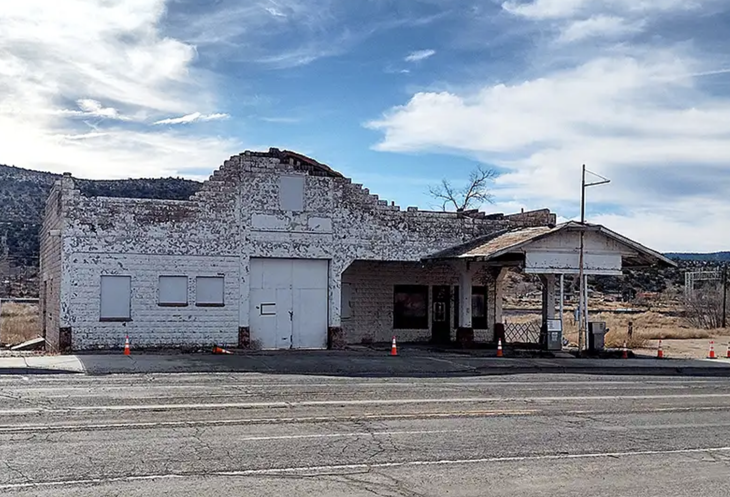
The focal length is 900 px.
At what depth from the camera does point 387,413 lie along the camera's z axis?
14516 millimetres

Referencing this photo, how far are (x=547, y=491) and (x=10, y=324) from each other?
36631mm

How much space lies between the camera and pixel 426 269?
34.9m

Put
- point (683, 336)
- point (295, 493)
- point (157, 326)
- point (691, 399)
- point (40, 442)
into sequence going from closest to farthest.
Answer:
point (295, 493)
point (40, 442)
point (691, 399)
point (157, 326)
point (683, 336)

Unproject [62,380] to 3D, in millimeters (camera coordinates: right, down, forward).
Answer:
(-6281, 2730, 18508)

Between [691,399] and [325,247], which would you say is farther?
[325,247]

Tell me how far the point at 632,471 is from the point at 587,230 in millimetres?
20163

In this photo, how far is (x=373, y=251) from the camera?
30331 millimetres

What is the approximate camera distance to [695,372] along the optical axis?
27159mm

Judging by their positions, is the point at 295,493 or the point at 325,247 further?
the point at 325,247

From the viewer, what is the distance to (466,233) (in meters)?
32.3

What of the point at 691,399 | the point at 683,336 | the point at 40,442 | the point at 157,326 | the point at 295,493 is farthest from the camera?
the point at 683,336

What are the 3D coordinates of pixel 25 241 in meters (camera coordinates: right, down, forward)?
(-26.66, -0.51, 70.15)

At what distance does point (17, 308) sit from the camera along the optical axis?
56065 mm

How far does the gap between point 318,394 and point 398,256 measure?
1428 cm

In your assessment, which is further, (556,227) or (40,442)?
(556,227)

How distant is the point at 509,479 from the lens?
976 centimetres

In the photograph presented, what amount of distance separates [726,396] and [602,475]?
10580 millimetres

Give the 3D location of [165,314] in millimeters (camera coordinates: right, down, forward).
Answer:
(-6062, 2024, 27214)

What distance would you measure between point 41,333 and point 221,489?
2738 centimetres

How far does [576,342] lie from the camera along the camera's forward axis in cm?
3948

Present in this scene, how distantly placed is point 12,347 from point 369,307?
12778 millimetres

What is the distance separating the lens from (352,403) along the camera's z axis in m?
15.7
